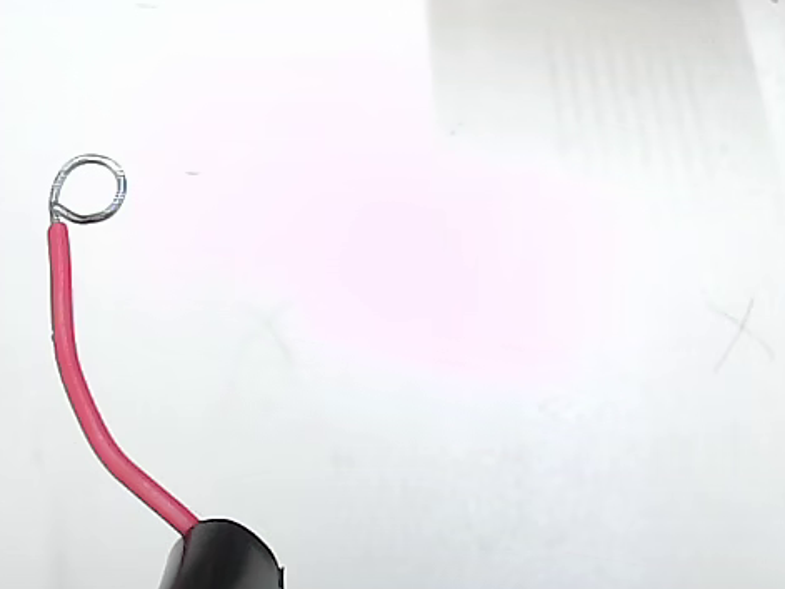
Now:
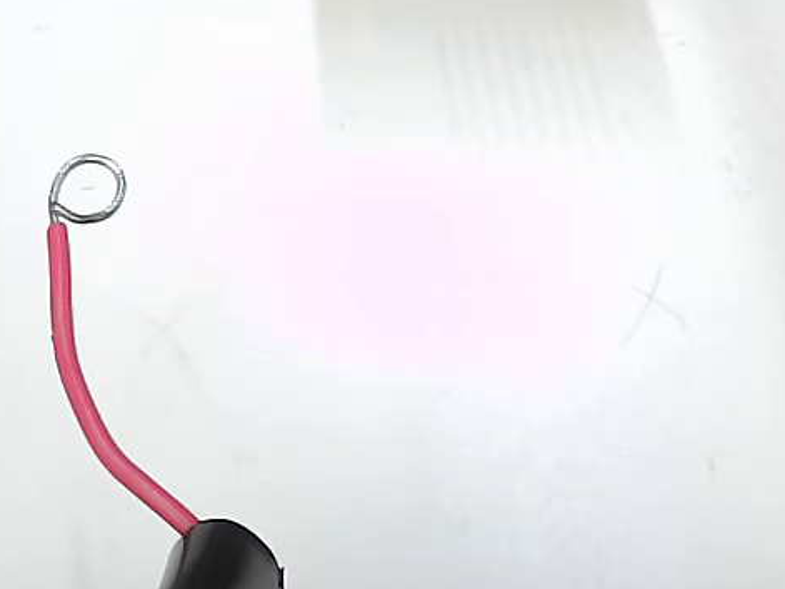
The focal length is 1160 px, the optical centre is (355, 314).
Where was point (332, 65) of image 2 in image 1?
[444, 70]
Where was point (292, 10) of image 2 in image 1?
[405, 11]
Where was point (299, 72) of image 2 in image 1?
[410, 74]
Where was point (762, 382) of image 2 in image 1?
out of view
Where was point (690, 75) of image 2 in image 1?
out of view
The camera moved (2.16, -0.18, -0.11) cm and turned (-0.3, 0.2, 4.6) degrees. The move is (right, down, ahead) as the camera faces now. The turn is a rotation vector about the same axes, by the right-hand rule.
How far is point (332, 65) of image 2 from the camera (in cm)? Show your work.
Same point in image 1: (444, 70)
Lens distortion: small
With the camera's turn undone = (444, 70) rotated by (0.3, -0.2, -4.6) degrees = (420, 58)
Disparity in x = 420 - 332 = 88 px
Pixels from centre = 420 - 355 = 65 px
Depth = (focal length * move right - pixels from centre * move ahead) / disparity = (1160 * 2.16 - 65 * (-0.11)) / 88 = (2505.6 - (-7.15)) / 88 = 2512.75 / 88 = 28.6 cm
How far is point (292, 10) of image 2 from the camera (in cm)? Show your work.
Same point in image 1: (405, 11)
Lens distortion: too large to triangulate
Depth by eye ~ 28.8 cm
